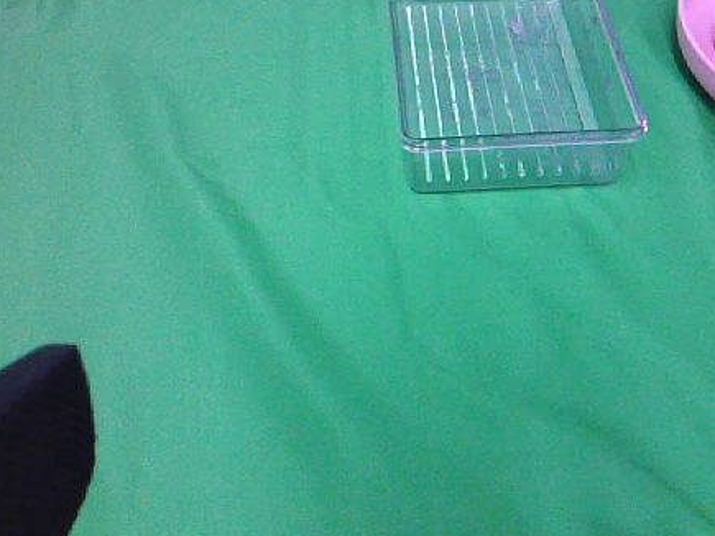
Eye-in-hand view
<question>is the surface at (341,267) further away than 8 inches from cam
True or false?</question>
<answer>true</answer>
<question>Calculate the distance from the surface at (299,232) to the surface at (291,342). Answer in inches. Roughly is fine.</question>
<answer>around 3 inches</answer>
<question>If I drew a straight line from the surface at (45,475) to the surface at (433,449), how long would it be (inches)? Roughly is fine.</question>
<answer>around 11 inches</answer>
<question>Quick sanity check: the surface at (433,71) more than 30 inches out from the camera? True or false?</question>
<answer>false</answer>
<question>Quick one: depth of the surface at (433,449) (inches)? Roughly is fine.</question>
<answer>around 15 inches</answer>
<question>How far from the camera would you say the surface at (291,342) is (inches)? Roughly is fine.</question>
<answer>around 16 inches</answer>
